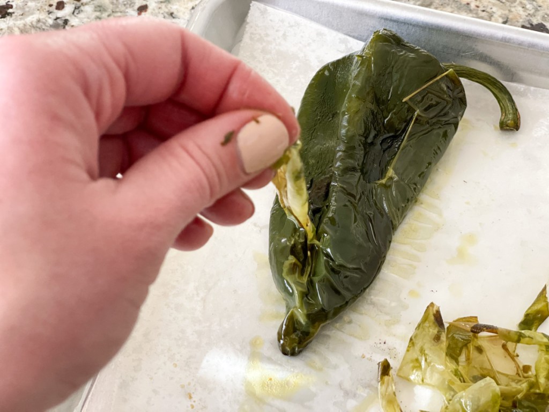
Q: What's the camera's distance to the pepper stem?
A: 263 millimeters
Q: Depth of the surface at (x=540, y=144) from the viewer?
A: 261 millimeters
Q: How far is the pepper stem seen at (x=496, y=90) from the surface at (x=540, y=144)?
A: 25 millimeters
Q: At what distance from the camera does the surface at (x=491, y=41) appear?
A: 267 millimeters
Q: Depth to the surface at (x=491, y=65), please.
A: 272 millimeters
